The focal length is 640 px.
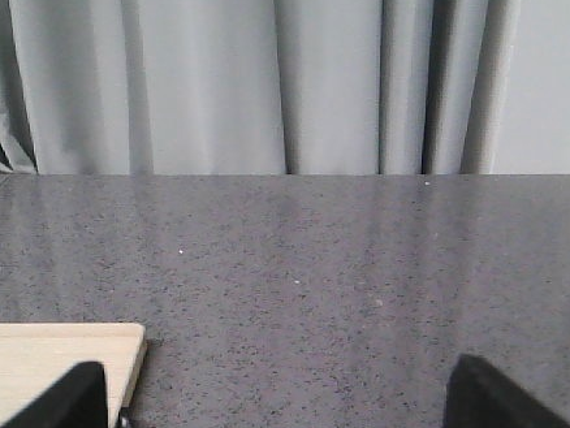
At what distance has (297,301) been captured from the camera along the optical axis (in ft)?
1.67

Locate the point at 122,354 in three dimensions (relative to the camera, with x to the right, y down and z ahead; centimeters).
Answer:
(-10.6, 9.2, 41.7)

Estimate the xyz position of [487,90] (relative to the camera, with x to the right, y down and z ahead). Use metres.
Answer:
(0.230, -0.140, 0.731)

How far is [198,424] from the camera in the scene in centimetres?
38.4

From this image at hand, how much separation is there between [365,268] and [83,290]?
238 millimetres

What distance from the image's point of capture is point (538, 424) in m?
0.09

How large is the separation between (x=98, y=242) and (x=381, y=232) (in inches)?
10.69

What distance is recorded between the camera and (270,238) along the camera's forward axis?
0.61 metres

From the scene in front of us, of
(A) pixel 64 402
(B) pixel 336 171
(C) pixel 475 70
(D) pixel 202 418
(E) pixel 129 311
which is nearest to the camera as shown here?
(A) pixel 64 402

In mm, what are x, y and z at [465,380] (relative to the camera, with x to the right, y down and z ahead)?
(29, 27, 103)

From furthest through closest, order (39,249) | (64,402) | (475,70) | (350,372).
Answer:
1. (475,70)
2. (39,249)
3. (350,372)
4. (64,402)

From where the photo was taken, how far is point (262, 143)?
2.432 ft

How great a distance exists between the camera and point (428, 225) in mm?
636

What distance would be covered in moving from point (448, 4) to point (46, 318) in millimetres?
510

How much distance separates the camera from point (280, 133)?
2.436 feet

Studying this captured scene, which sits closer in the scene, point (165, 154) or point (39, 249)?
point (39, 249)

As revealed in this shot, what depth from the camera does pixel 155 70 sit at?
730mm

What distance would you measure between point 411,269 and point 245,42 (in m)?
0.31

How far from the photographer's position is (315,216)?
25.69 inches

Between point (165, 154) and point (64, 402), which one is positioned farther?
point (165, 154)

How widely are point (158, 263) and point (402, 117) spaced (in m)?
0.33

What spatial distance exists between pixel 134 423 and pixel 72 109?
44.9 cm

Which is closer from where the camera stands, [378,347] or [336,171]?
[378,347]
